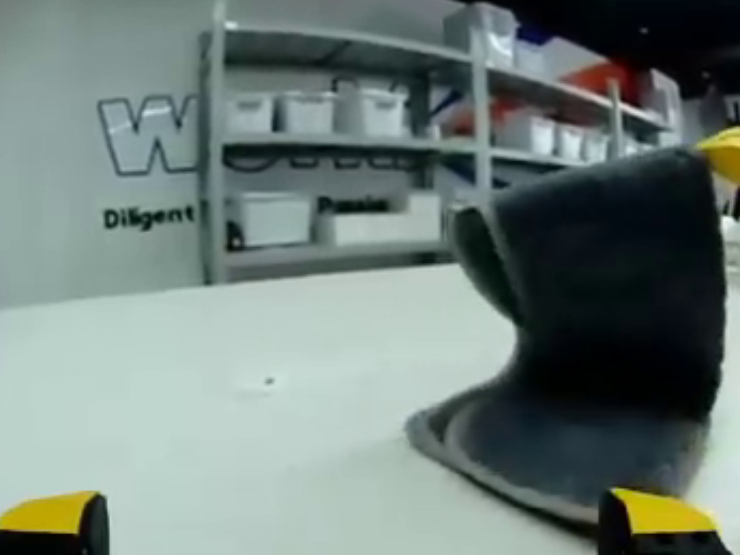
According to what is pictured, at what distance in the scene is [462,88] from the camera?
3.201 meters

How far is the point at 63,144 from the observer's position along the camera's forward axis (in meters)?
2.027

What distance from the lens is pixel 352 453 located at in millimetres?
276

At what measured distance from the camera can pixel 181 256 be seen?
2.453 meters

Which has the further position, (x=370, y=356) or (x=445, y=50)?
(x=445, y=50)

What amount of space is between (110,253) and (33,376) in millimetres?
2171

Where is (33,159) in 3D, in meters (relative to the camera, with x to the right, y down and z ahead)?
(-1.826, -0.676, 1.934)

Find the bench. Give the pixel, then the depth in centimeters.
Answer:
(232, 433), 30.1 centimeters

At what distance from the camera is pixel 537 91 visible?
3035mm

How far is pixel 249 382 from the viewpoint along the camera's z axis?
401mm

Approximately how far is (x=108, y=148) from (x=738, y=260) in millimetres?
2775

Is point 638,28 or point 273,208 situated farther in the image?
point 638,28

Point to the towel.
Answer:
(599, 333)

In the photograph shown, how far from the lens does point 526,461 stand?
227mm

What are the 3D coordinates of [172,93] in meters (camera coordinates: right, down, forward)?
(-1.128, -1.085, 2.315)

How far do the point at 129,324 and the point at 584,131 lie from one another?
3.409 meters

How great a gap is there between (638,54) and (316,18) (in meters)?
3.620

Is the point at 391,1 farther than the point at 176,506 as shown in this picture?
Yes

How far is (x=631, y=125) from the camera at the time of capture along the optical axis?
3.826 metres
